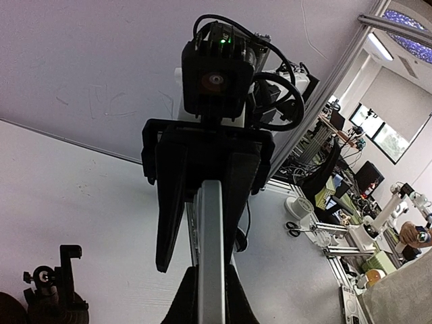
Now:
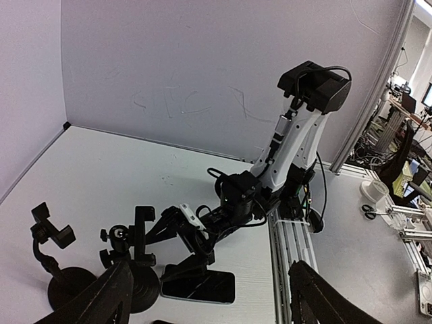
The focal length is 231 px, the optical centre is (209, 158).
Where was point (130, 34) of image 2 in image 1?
[63, 20]
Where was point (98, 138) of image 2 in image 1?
[15, 134]
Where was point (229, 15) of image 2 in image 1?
[173, 15]
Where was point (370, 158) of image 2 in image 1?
[294, 169]
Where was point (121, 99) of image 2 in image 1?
[43, 92]
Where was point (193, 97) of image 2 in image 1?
[119, 99]
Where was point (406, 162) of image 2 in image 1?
[330, 176]
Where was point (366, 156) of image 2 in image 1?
[290, 167]
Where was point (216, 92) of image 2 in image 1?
[144, 96]
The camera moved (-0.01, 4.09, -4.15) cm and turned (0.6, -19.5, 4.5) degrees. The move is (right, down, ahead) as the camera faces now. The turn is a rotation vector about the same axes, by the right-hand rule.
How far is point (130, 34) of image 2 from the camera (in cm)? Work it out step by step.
Match in image 1: (63, 20)
Lens distortion: too large to triangulate
Depth by eye: about 58.0 cm
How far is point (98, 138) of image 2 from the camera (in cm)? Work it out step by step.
Match in image 1: (15, 134)
Lens distortion: too large to triangulate
Depth by eye: about 71.6 cm
